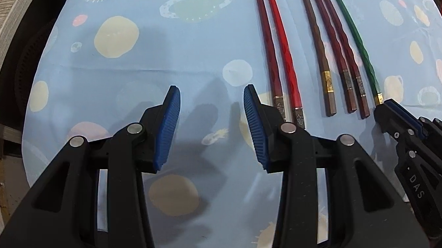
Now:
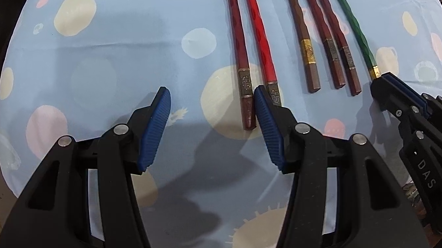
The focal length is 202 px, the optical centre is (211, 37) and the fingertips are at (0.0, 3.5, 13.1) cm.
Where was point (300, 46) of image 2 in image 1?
[321, 77]
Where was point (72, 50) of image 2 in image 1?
[114, 72]
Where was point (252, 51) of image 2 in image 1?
[282, 81]
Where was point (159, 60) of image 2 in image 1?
[203, 87]
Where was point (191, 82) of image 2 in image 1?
[231, 107]
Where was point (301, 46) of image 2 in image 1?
[322, 77]
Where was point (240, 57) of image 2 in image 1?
[275, 86]
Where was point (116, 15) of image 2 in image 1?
[159, 43]
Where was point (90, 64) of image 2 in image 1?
[135, 88]
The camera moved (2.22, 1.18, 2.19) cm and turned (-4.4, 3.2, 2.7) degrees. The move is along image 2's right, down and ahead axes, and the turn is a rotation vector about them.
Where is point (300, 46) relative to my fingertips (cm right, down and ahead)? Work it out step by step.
Same point in image 1: (321, 77)
Lens distortion: too large to triangulate
Depth: about 14.2 cm
Right of the camera: about 6.8 cm
Down from the camera: about 0.7 cm
From the fingertips = (right, down, depth) - fingertips = (6.8, 0.7, 14.2) - (0.0, 3.5, 13.1) = (6.8, -2.8, 1.1) cm
Would closing now pinch that exact spot? no
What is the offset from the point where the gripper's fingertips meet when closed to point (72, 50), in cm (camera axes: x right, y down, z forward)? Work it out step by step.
Same point in image 1: (114, 72)
Lens distortion: too large to triangulate
Depth: about 13.6 cm
Right of the camera: about -11.3 cm
Down from the camera: about 1.1 cm
From the fingertips = (right, down, depth) - fingertips = (-11.3, 1.1, 13.6) - (0.0, 3.5, 13.1) = (-11.3, -2.4, 0.5) cm
Would closing now pinch that exact spot? no
